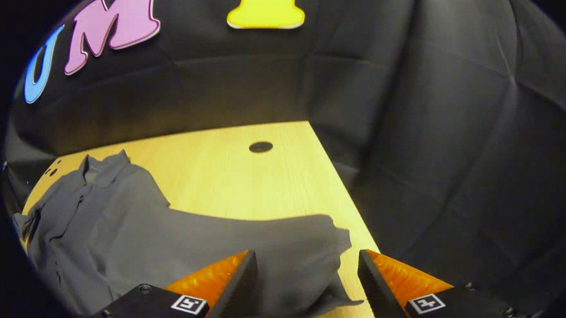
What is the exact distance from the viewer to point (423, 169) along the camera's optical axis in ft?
1.253

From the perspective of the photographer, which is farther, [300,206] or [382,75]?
[382,75]

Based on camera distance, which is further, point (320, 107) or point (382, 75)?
point (320, 107)

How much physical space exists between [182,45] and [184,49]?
0.044ft

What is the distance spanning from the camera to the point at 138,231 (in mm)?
236

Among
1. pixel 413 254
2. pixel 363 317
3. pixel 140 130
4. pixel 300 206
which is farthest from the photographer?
pixel 140 130

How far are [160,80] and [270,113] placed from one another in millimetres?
318

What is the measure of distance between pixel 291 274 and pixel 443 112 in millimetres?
428

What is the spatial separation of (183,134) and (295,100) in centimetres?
33.5

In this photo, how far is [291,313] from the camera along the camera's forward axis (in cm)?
14.2

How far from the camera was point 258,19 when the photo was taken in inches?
13.50

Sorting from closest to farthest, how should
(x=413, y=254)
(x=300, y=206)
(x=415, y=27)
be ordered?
(x=300, y=206) → (x=415, y=27) → (x=413, y=254)

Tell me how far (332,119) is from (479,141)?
39.2 centimetres

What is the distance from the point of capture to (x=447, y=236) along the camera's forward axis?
324 mm

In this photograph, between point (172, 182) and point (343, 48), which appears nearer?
point (172, 182)

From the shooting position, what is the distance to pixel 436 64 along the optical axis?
0.996 ft

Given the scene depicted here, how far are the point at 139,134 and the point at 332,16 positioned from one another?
2.087 ft

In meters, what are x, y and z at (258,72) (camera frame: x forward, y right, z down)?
(0.452, -0.064, -0.235)

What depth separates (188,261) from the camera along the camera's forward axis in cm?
20.0

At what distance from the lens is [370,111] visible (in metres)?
0.512

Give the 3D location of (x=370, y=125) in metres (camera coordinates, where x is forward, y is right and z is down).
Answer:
(0.530, 0.241, -0.110)

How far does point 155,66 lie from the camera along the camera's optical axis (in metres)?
0.373

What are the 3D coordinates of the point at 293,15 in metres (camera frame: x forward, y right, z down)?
(0.345, 0.012, -0.356)
